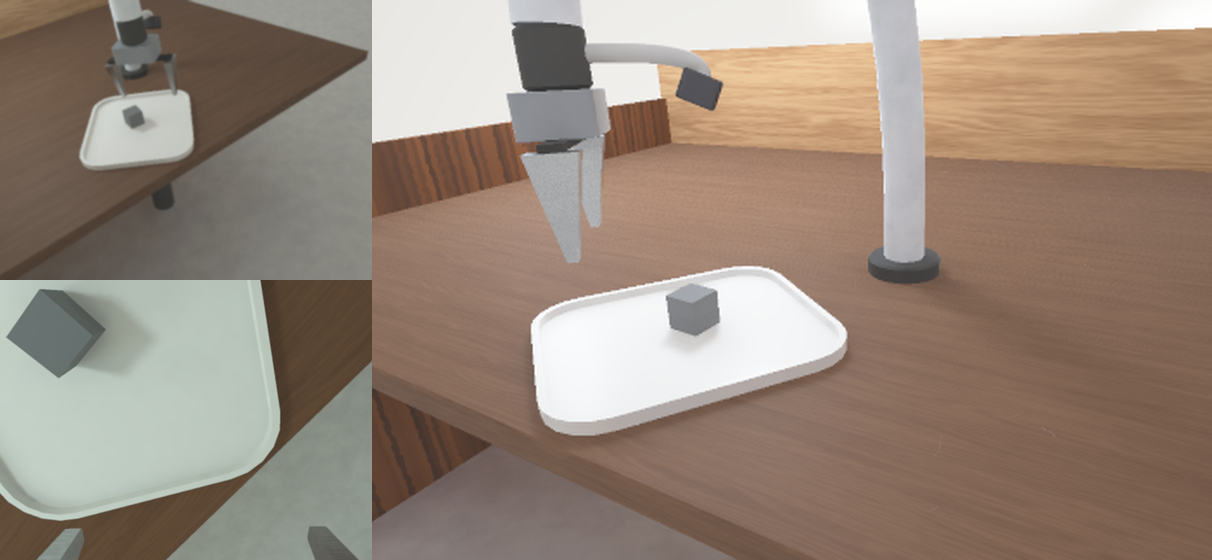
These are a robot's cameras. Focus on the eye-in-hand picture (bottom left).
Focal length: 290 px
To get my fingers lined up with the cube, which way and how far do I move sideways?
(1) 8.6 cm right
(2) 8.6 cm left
(2) 8.6 cm left
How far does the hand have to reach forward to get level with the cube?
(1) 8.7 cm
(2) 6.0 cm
(1) 8.7 cm
